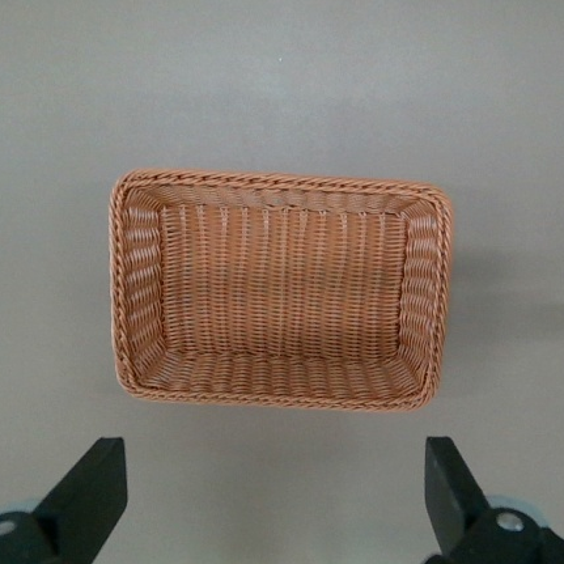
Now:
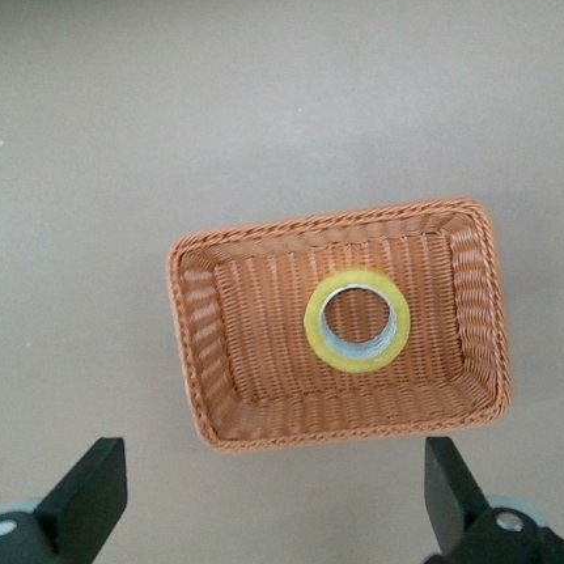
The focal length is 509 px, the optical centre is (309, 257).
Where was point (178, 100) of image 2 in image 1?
[152, 21]
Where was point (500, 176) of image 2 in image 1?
[469, 169]
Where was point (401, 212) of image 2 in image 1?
[365, 187]
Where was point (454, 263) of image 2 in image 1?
[408, 248]
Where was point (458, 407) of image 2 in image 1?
[384, 390]
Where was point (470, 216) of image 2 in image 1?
[433, 204]
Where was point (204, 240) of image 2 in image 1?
[156, 177]
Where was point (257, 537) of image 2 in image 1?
[162, 486]
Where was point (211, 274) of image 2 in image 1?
[157, 214]
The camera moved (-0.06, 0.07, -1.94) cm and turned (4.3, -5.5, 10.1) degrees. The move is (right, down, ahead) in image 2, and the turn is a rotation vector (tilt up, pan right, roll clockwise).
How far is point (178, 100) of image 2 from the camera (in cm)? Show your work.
Same point in image 1: (152, 21)
Lens distortion: small
Corrected for the turn = (152, 21) rotated by (-4.3, 5.5, -10.1) degrees = (174, 96)
Disparity in x = 174 - 178 = -4 px, too small to triangulate
Depth by eye ≈ 57.2 cm
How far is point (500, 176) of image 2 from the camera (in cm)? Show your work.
Same point in image 1: (469, 169)
Lens distortion: small
Corrected for the turn = (469, 169) rotated by (-4.3, 5.5, -10.1) degrees = (507, 174)
Disparity in x = 507 - 500 = 7 px, too small to triangulate
Depth by eye ≈ 55.9 cm
